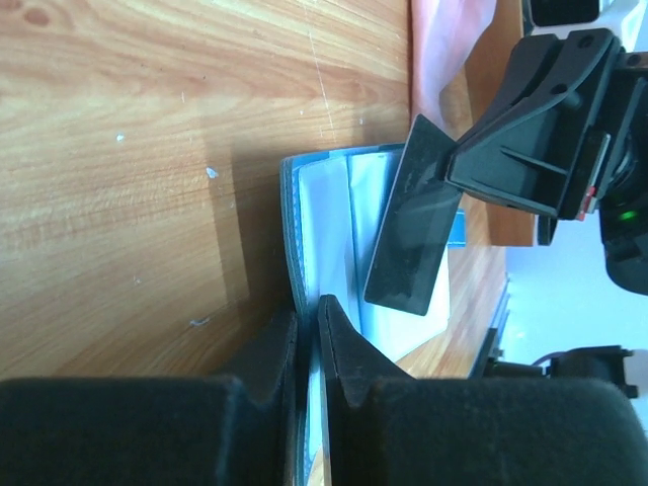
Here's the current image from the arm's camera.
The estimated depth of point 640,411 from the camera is 15.8 in.
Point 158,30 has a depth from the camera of 4.0 in.
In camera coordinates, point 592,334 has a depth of 29.2 in.
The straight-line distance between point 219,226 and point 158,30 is 2.0 in.
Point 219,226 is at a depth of 4.7 in.
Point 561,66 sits 9.3 in from the camera.
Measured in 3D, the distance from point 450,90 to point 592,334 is 23.5 in.
